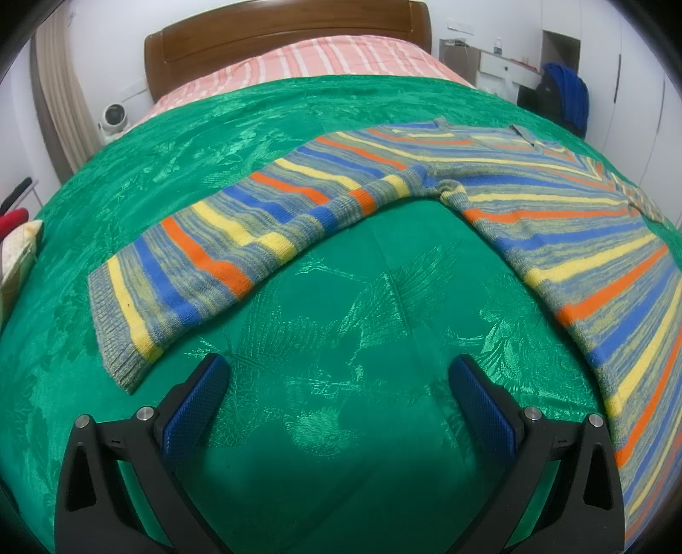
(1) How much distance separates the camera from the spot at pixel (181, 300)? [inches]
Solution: 4.2 inches
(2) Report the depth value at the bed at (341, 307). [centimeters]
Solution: 11.4 centimeters
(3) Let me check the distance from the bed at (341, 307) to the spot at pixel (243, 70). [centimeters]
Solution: 156.1 centimeters
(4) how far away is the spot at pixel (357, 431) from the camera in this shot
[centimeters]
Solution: 8.0 centimeters
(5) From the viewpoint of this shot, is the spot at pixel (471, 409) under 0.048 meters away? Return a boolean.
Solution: False
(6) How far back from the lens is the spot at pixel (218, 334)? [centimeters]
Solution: 10.5 centimeters
